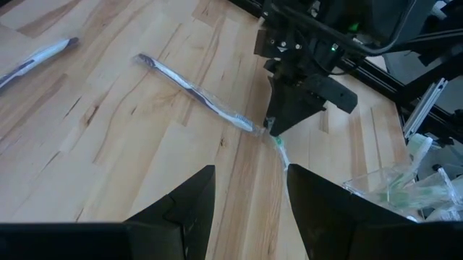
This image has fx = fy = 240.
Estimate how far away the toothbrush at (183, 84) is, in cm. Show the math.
True span: about 20.3 cm
Edge pixels: (138, 54), (259, 134)
Span in pixels = sqrt((259 - 138)^2 + (134 - 54)^2) = 145 px
Distance = focal length * true span / span in pixels = 240 * 20.3 / 145 = 33.6 cm
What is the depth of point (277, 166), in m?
0.341
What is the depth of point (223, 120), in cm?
33.6
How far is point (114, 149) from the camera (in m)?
0.253
